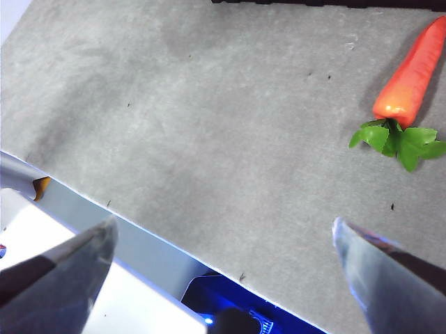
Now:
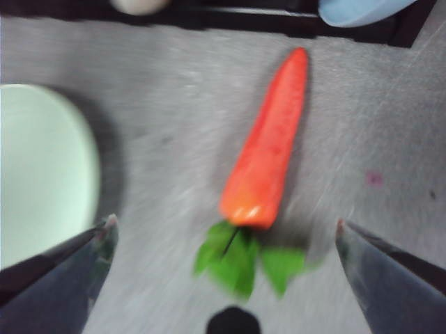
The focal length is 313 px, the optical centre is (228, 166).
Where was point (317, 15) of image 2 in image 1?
out of view
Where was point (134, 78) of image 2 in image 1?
[308, 39]
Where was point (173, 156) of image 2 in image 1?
[333, 87]
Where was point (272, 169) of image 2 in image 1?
[417, 85]
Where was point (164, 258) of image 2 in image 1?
[321, 149]
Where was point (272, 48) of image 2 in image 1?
[418, 19]
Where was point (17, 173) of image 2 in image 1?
[221, 95]
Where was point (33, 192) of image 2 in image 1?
[232, 106]
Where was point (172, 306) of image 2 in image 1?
[325, 178]
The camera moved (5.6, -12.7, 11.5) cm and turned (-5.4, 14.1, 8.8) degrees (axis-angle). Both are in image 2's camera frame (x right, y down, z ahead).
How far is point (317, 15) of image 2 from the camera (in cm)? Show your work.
Match in image 1: out of view, so can't triangulate
Depth: about 23.1 cm
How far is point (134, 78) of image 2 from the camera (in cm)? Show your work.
Match in image 1: (308, 39)
Lens distortion: small
With the camera's turn undone = (308, 39) rotated by (5.4, -14.1, -8.8) degrees = (208, 2)
Parallax in y = 2 - 78 = -76 px
Pixels from centre = 2 - 166 = -164 px
Depth = (focal length * move down - pixels from centre * move ahead) / parallax = (313 * (-12.7) - (-164) * 11.5) / (-76) = (-3975.1 - (-1886)) / (-76) = -2089.1 / (-76) = 27.5 cm
